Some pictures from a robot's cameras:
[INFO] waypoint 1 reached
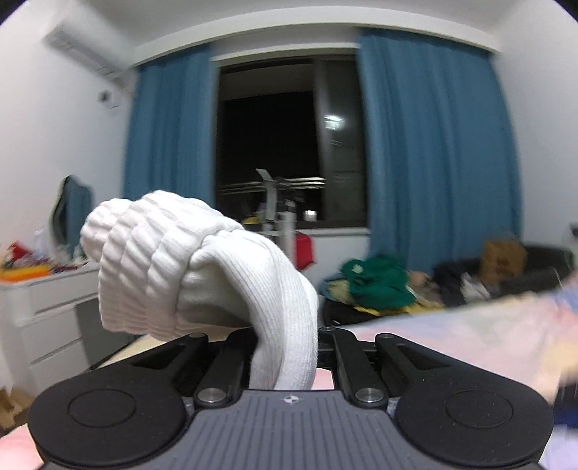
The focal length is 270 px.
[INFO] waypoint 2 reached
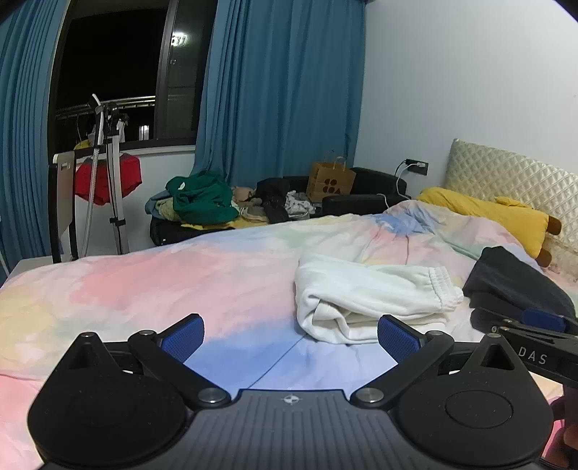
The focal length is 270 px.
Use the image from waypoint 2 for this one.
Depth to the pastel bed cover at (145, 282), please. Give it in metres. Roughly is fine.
Around 0.6 metres.
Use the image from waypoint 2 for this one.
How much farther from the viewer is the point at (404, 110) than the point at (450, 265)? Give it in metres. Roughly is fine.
Around 1.0 metres.
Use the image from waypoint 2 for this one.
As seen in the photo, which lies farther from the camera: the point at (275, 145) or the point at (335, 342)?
The point at (275, 145).
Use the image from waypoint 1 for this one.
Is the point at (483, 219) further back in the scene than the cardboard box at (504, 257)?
Yes.
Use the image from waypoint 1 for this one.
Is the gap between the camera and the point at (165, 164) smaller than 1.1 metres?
No.
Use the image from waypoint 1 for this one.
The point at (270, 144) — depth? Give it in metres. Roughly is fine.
Around 2.1 metres.
